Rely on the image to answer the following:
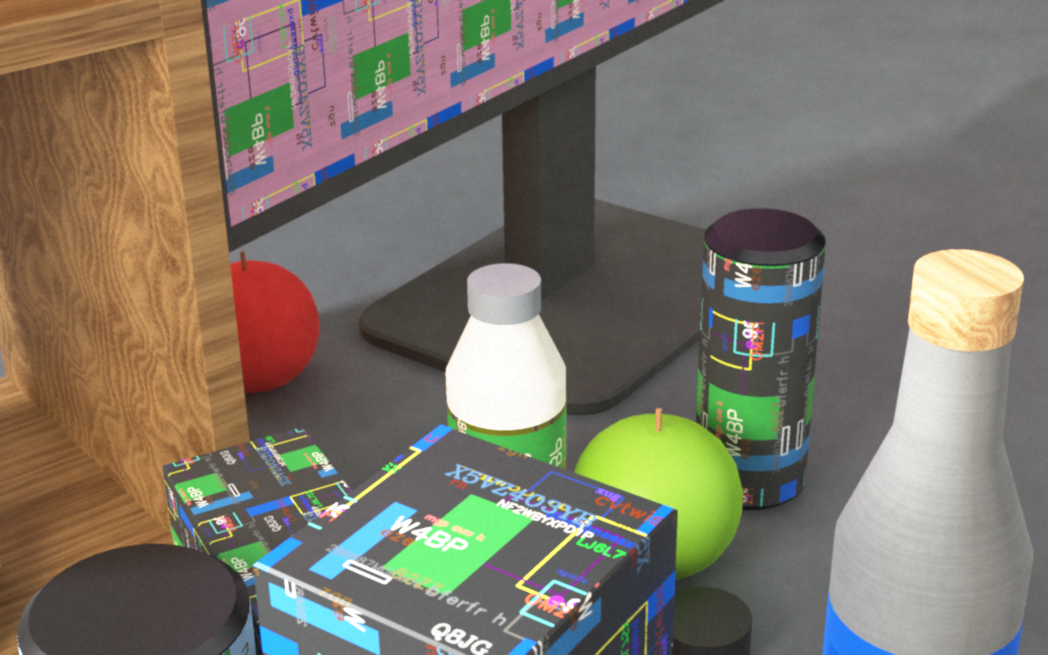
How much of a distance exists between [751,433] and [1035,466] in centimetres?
15.6

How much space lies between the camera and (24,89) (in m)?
0.690

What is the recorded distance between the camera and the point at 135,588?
533 mm

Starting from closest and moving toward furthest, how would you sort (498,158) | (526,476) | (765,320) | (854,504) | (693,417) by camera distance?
(526,476) → (854,504) → (765,320) → (693,417) → (498,158)

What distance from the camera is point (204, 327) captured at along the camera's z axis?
62.2 centimetres

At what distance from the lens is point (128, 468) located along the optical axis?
2.417 feet

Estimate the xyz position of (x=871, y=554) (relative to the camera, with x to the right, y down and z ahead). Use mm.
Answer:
(104, 68, 486)

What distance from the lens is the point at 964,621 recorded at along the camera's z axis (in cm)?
48.1

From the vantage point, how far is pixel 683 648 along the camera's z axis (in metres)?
0.649

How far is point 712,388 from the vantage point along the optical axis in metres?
0.733

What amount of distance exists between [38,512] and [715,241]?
1.077 feet

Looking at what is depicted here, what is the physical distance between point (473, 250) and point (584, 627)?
24.34 inches

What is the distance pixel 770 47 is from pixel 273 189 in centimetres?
72.7

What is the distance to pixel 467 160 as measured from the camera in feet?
3.707

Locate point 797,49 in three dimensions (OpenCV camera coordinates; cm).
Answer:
(22.3, -22.7, 132.7)

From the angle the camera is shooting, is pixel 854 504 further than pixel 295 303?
No

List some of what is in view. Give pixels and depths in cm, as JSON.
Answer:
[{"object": "can", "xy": [761, 346], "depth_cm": 71.0}, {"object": "monitor", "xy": [424, 88], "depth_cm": 76.4}]

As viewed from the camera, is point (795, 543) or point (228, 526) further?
point (795, 543)
